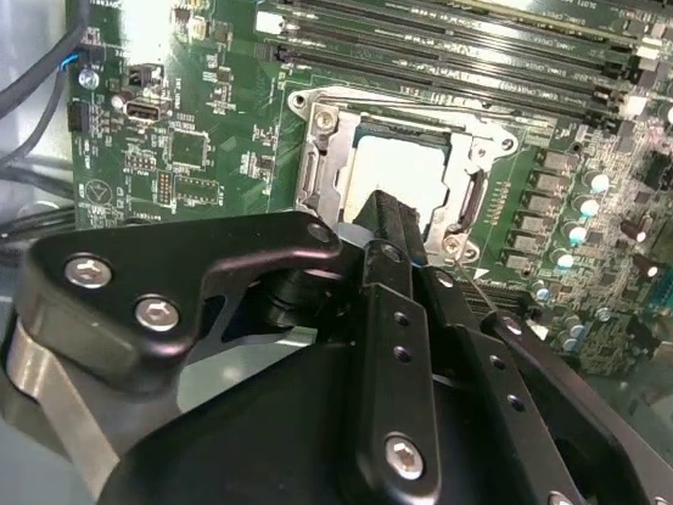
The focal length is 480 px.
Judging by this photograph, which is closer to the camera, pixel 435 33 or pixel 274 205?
pixel 435 33

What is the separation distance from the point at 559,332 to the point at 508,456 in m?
0.215

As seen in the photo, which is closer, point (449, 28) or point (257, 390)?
point (257, 390)

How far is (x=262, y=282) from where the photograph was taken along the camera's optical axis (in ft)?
0.356

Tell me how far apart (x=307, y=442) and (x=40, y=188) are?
9.15 inches

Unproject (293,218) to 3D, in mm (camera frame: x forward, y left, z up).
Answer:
(113, 10, 8)

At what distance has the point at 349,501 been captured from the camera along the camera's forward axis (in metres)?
0.061

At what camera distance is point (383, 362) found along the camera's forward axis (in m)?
0.078

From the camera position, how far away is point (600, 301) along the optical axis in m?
0.253

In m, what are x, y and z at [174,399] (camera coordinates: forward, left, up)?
(0.072, 0.024, -0.022)

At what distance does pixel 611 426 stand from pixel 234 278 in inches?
3.14

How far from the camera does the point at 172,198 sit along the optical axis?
0.230m

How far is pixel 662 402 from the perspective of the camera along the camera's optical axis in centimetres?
21.9

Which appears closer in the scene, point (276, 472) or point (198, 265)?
point (276, 472)

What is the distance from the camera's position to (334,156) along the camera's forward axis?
212mm

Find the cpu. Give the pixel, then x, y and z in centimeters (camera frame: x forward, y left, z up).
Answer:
(398, 169), at (21.3, -2.8, 3.7)

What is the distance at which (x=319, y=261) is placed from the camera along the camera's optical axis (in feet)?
0.353

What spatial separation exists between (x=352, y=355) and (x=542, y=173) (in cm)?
16.9
